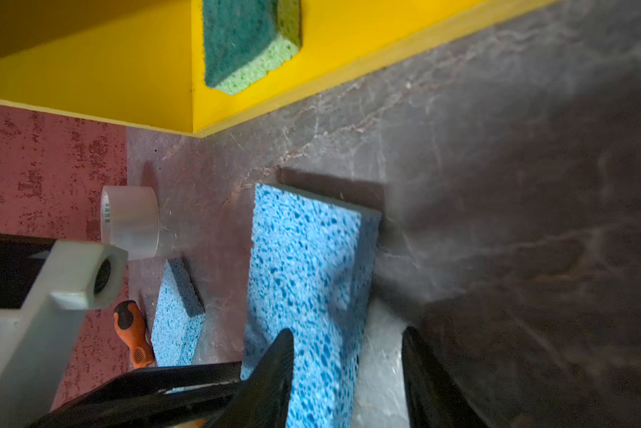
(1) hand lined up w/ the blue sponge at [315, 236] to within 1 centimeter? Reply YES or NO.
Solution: NO
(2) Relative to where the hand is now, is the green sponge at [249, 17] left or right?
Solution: left
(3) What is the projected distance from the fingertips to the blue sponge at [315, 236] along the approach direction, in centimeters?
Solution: 3.1 centimeters
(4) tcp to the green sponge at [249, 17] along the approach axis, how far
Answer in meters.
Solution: 0.079 meters
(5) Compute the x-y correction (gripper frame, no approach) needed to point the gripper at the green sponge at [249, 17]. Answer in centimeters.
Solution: 4.2 centimeters to the left, then 10.8 centimeters up
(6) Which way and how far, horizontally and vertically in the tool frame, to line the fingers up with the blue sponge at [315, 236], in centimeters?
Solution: 1.1 centimeters to the left, then 2.5 centimeters up
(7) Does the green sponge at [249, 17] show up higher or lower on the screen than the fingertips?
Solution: higher
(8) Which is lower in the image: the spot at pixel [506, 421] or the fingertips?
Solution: the spot at pixel [506, 421]
